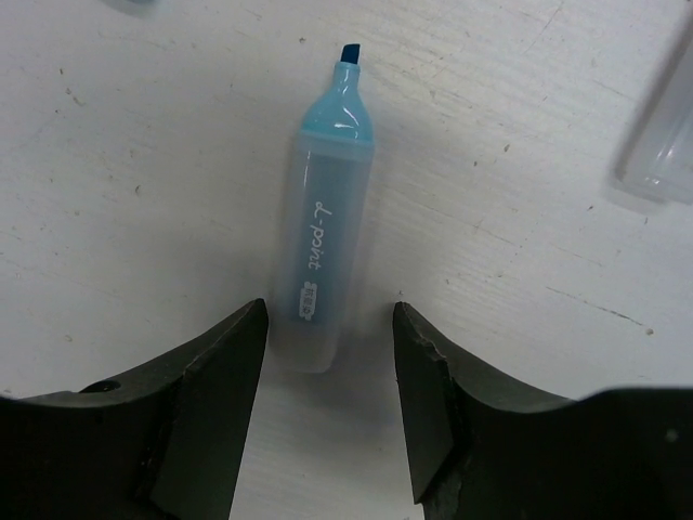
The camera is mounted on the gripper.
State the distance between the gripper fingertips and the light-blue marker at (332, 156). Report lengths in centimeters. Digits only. 5.5
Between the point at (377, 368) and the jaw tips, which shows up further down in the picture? the point at (377, 368)
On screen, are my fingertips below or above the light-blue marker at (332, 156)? below
